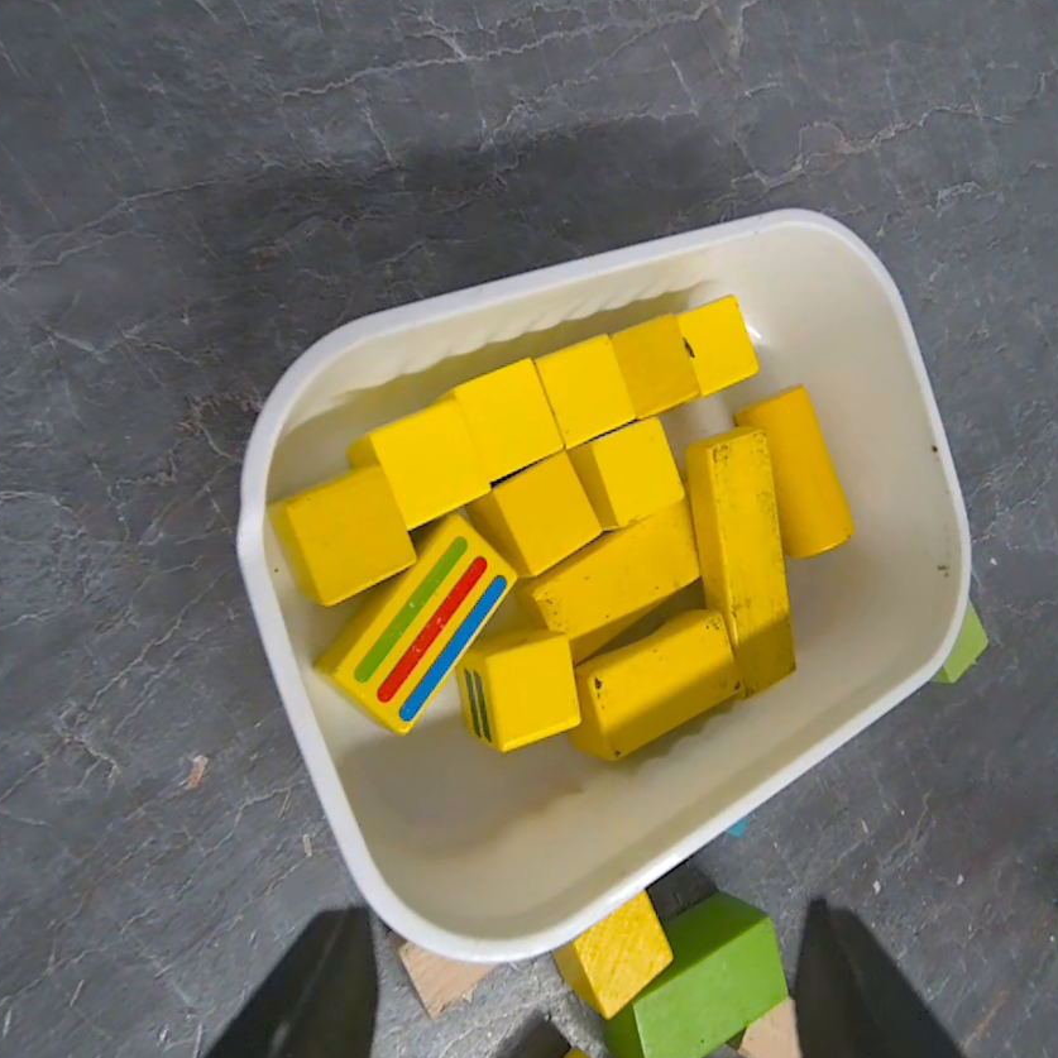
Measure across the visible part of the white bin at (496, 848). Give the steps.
True size ≈ 16.2 cm
Edges: (522, 274), (698, 847)
Apparent size = √((698 - 522)² + (847 - 274)²) = 599 px
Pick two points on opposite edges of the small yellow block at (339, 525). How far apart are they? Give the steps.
True size ≈ 3.0 cm
Edges: (322, 485), (365, 588)
Apparent size = √((365 - 322)² + (588 - 485)²) = 112 px
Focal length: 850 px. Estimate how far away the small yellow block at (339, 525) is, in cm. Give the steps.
Distance = focal length × true size / apparent size = 850 × 3.0 / 112 = 22.8 cm
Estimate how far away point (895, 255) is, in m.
0.412
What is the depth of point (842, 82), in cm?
40.8
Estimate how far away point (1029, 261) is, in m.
0.465
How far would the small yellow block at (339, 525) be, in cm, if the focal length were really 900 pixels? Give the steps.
Distance = focal length × true size / apparent size = 900 × 3.0 / 112 = 24.1 cm
